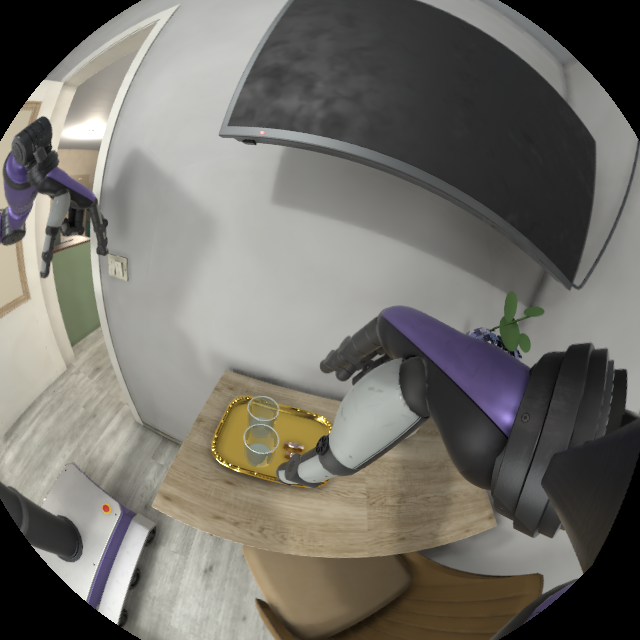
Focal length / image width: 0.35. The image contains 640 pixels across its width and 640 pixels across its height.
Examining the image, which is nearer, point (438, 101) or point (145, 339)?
point (438, 101)

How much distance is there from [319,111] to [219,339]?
595 mm

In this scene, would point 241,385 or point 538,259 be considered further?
point 241,385

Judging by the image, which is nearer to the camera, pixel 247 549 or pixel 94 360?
pixel 247 549

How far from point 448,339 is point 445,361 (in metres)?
0.018

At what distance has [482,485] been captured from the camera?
0.211ft

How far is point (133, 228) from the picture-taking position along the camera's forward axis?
17.86 inches

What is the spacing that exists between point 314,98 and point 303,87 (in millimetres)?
27

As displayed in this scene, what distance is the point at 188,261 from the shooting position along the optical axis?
0.497 m

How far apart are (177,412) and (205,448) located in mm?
597

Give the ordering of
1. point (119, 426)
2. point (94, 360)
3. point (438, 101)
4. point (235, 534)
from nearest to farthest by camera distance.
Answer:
point (438, 101) < point (235, 534) < point (119, 426) < point (94, 360)

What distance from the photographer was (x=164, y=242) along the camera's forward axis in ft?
1.557

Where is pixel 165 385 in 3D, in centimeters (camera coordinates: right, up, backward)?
(-63.6, -27.0, -72.7)

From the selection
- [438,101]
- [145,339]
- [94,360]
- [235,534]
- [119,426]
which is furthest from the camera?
[94,360]

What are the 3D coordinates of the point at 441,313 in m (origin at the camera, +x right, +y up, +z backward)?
(0.317, 0.017, -0.517)

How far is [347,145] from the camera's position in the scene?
220mm

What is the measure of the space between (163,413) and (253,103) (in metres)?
1.206

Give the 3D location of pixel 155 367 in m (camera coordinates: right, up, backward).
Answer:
(-0.647, -0.187, -0.687)

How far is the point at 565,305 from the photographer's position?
33.4cm

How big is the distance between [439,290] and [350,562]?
0.806 meters

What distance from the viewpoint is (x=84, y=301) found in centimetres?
114.2

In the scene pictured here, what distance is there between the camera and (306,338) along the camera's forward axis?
574 millimetres

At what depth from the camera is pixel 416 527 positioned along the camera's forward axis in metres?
0.307
